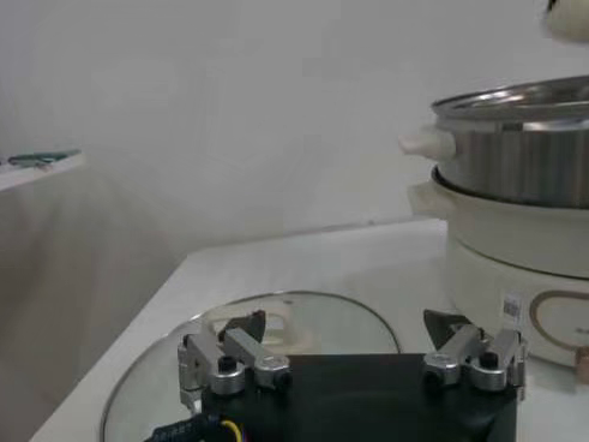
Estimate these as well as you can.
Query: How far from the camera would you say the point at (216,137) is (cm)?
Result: 69.8
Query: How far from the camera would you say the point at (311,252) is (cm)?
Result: 65.3
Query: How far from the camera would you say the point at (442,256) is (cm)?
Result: 55.7
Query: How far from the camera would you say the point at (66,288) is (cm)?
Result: 82.7
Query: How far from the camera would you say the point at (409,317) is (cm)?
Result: 43.3
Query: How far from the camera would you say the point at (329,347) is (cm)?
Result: 40.8
